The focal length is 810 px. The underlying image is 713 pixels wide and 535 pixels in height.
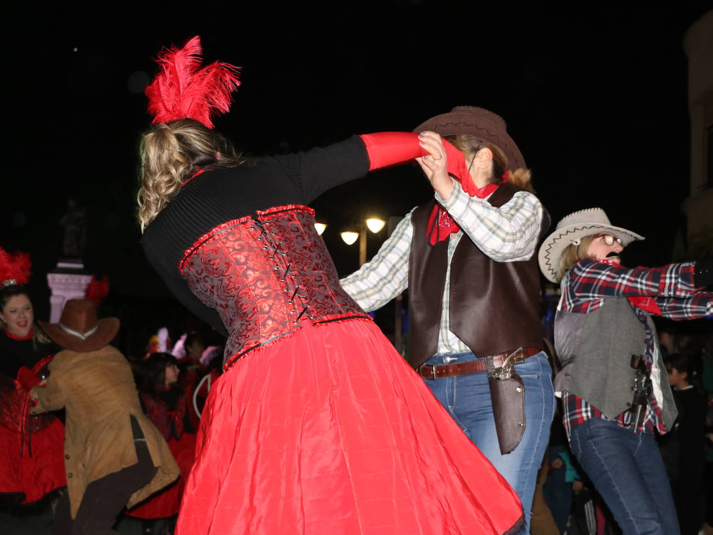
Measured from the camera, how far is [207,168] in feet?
8.99

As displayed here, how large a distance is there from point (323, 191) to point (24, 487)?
5057 millimetres

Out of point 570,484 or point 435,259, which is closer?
point 435,259

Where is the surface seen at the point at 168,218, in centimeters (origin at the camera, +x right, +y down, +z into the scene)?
(-62, -16, 267)

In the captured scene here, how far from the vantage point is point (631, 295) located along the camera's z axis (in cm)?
411

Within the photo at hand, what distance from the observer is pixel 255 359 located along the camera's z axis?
8.25 feet

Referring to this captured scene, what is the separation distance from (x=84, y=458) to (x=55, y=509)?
640 mm

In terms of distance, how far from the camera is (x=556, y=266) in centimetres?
502

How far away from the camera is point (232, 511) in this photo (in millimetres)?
2270

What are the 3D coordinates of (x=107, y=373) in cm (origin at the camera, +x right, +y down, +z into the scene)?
(-176, 75, 575)

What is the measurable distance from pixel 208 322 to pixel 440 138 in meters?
1.10

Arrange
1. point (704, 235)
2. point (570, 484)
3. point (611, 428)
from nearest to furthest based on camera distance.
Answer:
1. point (611, 428)
2. point (570, 484)
3. point (704, 235)

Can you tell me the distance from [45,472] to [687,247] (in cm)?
1378

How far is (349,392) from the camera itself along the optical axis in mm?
2401

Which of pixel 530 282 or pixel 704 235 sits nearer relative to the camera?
pixel 530 282

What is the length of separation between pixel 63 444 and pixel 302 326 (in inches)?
186

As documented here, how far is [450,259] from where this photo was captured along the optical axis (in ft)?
11.2

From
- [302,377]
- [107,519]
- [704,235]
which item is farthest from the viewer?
[704,235]

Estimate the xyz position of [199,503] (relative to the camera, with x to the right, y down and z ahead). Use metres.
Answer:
(-0.46, 0.69, 2.39)

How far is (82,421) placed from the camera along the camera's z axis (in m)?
5.70

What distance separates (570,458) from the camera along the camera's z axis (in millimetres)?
7909

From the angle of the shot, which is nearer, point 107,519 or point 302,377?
point 302,377

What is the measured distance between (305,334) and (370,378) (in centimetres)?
25
